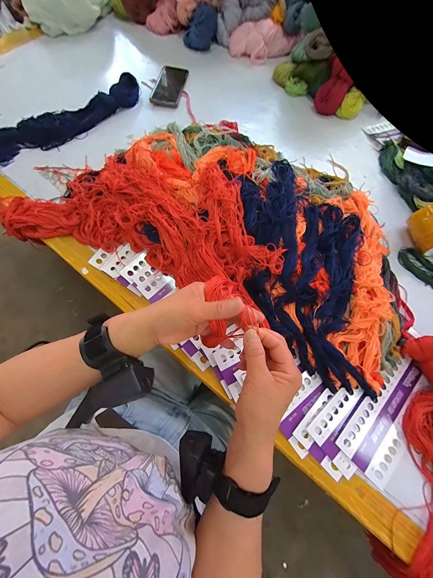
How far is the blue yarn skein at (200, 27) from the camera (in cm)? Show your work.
Opposite edges: (211, 5), (194, 50)
Real size ≈ 14.2 cm
Size in pixels = √((211 − 194)² + (50 − 5)²) = 48 px
Focal length ≈ 220 px
Depth = focal length × real size / size in pixels = 220 × 14.2 / 48 = 65.1 cm
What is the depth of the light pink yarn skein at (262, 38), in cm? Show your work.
Opposite edges: (228, 51), (297, 37)
Real size ≈ 20.6 cm
Size in pixels = √((297 − 228)² + (51 − 37)²) = 70 px
Depth = focal length × real size / size in pixels = 220 × 20.6 / 70 = 64.7 cm
